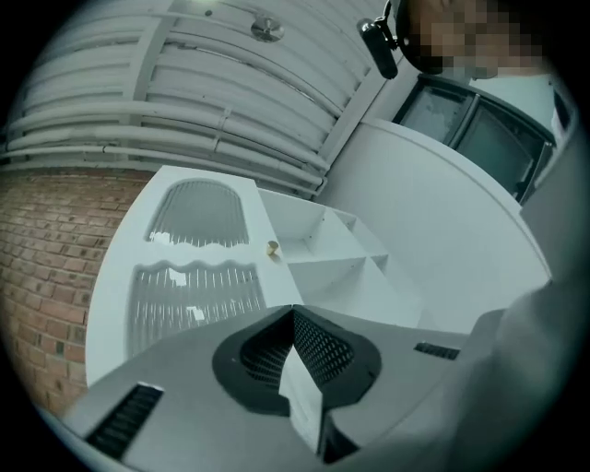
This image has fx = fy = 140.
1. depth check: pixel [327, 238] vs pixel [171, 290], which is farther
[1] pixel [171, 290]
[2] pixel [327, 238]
2
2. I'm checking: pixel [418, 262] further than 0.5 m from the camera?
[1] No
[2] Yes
2
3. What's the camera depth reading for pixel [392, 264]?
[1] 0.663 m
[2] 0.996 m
1
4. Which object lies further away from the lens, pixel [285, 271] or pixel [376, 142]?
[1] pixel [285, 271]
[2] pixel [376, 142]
2
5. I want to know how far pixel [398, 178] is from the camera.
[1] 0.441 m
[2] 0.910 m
2
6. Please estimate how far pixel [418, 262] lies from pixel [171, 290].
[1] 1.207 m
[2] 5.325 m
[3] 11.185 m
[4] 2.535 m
1
